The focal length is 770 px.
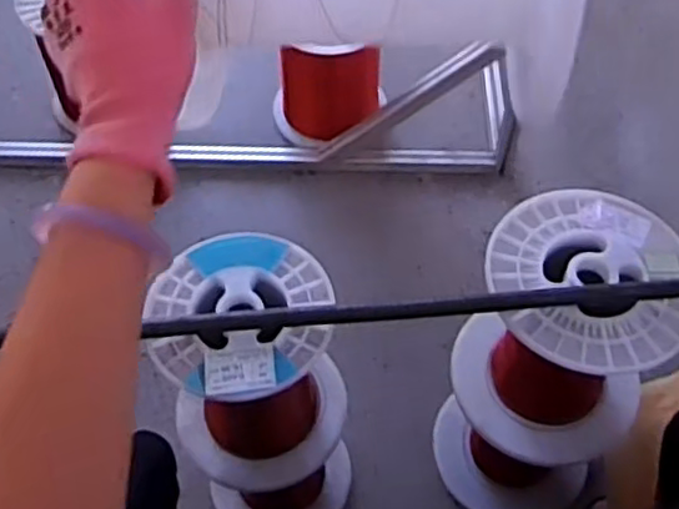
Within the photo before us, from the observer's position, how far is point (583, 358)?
670mm

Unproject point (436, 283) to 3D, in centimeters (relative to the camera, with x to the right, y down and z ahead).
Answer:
(15.5, 4.7, 122.5)

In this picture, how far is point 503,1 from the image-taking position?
51.77 inches

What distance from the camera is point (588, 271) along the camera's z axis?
2.374 ft

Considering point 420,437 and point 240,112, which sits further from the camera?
point 240,112

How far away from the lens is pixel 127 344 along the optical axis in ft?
1.18

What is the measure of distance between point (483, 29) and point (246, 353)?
34.89 inches

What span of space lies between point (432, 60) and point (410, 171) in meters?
0.20

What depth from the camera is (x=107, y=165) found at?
0.38 metres

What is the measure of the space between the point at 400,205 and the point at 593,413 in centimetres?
56.5

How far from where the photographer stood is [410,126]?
1.33 metres

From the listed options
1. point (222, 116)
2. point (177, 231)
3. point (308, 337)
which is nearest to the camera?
point (308, 337)

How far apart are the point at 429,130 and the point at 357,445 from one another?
56.6cm

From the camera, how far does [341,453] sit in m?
1.06

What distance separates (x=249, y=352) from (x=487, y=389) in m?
0.32

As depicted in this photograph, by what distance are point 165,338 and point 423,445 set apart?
496 mm

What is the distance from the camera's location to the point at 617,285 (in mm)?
698

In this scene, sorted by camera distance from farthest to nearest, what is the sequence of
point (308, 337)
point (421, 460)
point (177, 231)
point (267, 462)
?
point (177, 231) > point (421, 460) > point (267, 462) > point (308, 337)

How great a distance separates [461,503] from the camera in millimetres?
1031

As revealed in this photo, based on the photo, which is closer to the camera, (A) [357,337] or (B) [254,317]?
(B) [254,317]

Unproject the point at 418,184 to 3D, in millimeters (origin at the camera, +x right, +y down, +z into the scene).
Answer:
(139, -124, 1339)

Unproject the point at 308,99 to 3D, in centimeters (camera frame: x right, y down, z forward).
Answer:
(-5.3, -27.0, 132.9)

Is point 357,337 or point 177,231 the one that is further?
point 177,231
